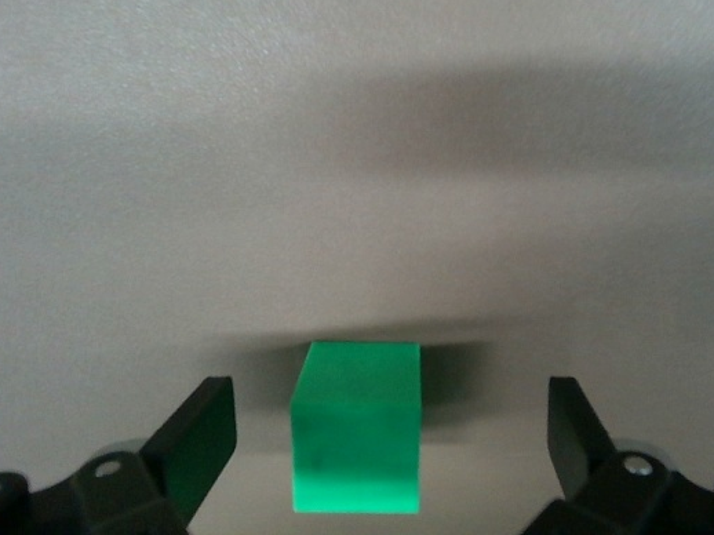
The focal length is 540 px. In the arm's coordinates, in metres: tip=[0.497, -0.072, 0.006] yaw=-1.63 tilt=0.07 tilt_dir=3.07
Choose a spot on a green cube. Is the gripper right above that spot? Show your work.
Green cube: at (356, 428)
Going straight down, the gripper lands at: (392, 412)
Offset right in the image ≈ -0.006 m
Offset up in the image ≈ 0.014 m (measured parallel to the ground, though from here the point appears below the landing spot)
Image right, in the arm's axes = (cos(yaw), sin(yaw)) = (cos(-1.63), sin(-1.63)) = (-0.059, -0.998)
Image up, in the arm's axes = (-sin(yaw), cos(yaw)) = (0.998, -0.059)
Move = offset right · image right + offset up · image up = -0.006 · (-0.059, -0.998) + 0.014 · (0.998, -0.059) = (0.014, 0.005) m
Target = tip + move = (0.497, -0.072) + (0.014, 0.005) = (0.511, -0.067) m
Length of the move = √(0.014² + 0.005²) = 0.015 m
Lined up (within 0.02 m)? 0.015 < 0.02, so yes
